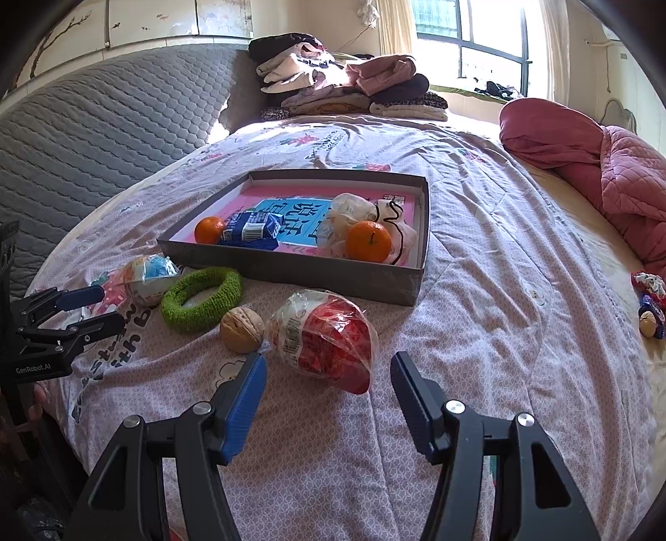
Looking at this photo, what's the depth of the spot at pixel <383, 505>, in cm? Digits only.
10.0
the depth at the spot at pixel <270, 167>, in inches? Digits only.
18.9
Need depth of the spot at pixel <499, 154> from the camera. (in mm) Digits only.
461
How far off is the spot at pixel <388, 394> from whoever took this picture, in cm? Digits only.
14.8
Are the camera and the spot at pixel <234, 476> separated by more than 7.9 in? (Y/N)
N
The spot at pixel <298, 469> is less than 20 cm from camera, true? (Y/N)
Y
